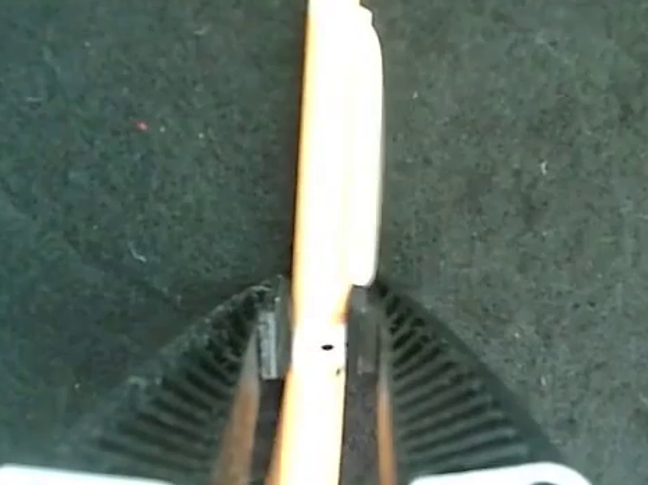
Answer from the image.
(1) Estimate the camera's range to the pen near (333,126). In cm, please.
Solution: 13.8 centimetres
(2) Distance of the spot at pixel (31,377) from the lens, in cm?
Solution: 15.9 centimetres
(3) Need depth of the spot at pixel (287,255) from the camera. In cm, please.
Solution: 15.6 centimetres
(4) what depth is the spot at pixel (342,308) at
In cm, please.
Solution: 13.8 centimetres
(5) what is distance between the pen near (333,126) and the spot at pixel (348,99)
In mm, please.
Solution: 9 millimetres
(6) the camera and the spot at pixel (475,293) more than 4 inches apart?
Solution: yep
